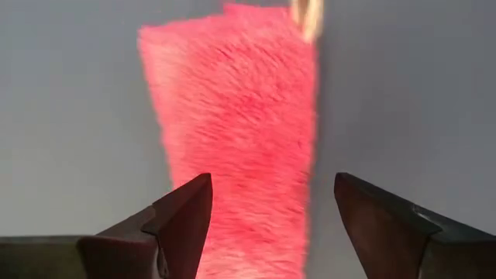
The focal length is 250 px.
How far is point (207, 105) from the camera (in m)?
0.14
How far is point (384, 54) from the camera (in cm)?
11.6
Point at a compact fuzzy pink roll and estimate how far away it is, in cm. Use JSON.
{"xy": [229, 61], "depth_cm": 13.1}
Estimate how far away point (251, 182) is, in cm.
14.6
